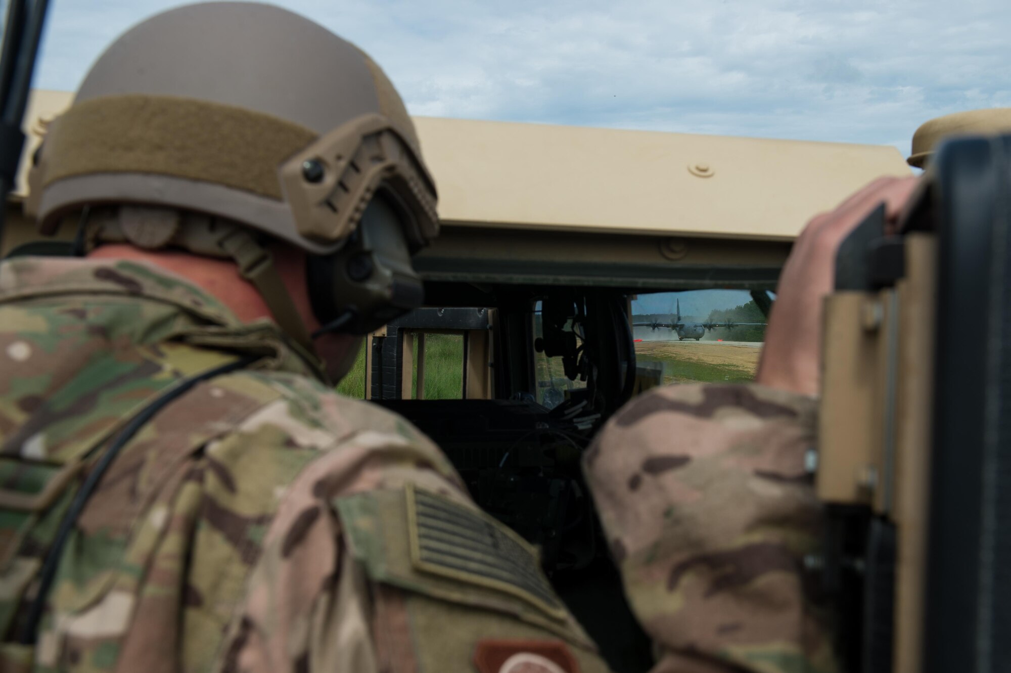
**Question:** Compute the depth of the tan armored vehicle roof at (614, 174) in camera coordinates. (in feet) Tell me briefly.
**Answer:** The camera is separated from the tan armored vehicle roof at (614, 174) by 6.9 ft.

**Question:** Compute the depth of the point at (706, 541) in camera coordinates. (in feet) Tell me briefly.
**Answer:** The camera is separated from the point at (706, 541) by 4.6 ft.

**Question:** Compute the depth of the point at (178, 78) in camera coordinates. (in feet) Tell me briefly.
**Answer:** The camera is separated from the point at (178, 78) by 5.6 ft.

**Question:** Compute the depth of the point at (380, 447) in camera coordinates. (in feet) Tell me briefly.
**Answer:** The camera is separated from the point at (380, 447) by 4.7 ft.

